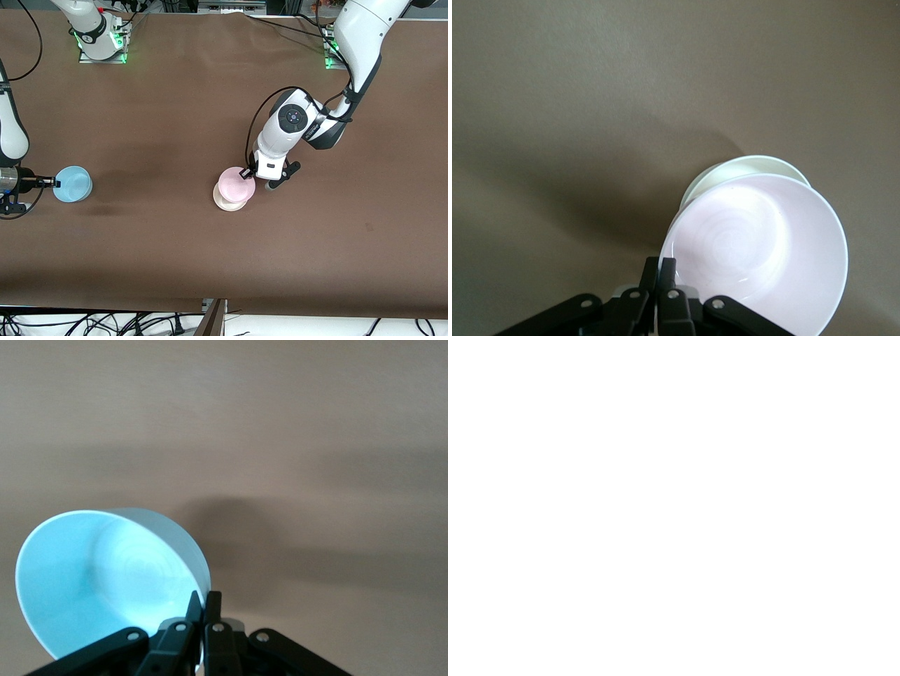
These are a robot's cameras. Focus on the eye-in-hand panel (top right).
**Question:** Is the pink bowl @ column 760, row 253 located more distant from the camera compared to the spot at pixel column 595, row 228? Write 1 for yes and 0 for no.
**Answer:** 0

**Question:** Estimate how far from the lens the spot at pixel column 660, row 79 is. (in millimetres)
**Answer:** 217 mm

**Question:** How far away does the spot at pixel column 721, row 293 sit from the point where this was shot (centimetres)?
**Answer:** 18.9 cm

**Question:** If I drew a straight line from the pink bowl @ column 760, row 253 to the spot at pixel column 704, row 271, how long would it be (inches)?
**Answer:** 1.7 in

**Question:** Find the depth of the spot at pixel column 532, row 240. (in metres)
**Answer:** 0.218 m

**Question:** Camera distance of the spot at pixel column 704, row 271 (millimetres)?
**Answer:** 190 mm

